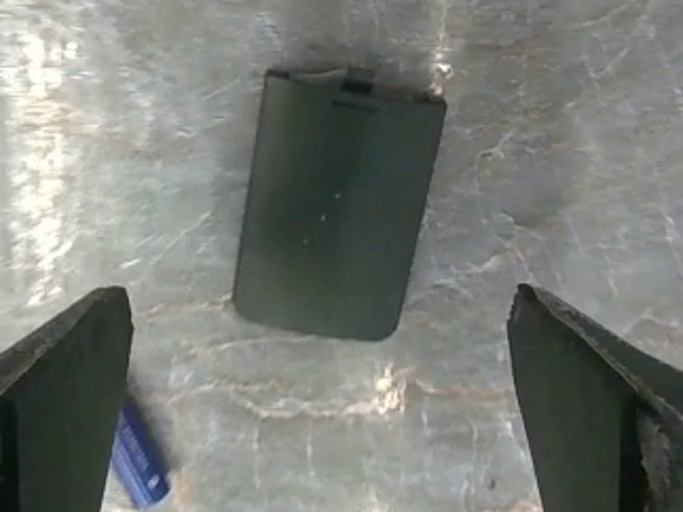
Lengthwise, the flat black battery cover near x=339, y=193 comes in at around 60 millimeters.
